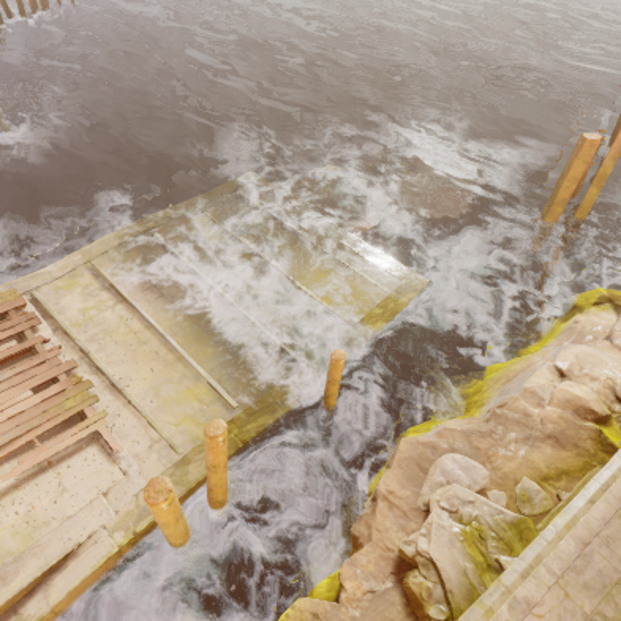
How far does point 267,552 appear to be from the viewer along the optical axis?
9467mm

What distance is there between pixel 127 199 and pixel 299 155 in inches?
246

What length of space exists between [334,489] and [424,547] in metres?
3.19

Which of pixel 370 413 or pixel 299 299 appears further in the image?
pixel 299 299

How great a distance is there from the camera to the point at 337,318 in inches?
472

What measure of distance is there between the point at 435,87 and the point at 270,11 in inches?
512

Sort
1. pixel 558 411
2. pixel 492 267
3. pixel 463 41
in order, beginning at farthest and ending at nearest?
pixel 463 41 → pixel 492 267 → pixel 558 411

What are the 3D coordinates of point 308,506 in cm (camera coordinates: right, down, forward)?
(-2, 358, 1003)

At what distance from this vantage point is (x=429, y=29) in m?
27.1

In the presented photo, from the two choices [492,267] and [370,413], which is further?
[492,267]

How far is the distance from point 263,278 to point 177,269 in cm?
219

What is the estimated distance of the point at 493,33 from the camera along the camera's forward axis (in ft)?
88.1

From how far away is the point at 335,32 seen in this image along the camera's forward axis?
1043 inches

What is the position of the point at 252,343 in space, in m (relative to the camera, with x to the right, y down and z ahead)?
(-1.28, 0.66, 11.32)

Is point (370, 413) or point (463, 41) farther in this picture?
point (463, 41)

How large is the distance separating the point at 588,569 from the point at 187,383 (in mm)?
7323

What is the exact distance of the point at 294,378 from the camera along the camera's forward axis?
10.7m

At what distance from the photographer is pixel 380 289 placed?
498 inches

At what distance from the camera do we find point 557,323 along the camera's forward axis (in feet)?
39.2

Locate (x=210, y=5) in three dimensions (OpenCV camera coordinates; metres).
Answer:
(-6.17, -18.87, 29.09)

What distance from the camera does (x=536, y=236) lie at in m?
14.8

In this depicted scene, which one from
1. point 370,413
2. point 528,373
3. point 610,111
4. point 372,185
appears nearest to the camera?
point 528,373

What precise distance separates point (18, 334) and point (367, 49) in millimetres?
21852
